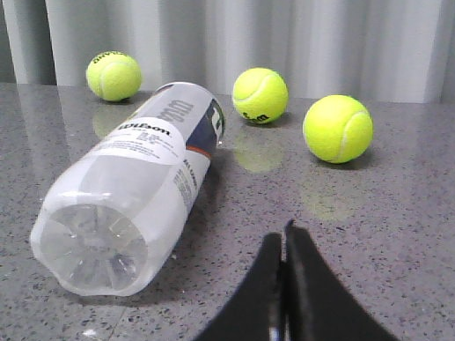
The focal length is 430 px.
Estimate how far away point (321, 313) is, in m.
0.07
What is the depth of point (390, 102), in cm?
64.9
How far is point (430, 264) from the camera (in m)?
0.28
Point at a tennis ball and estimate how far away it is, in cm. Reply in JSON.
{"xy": [337, 122], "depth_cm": 39.6}
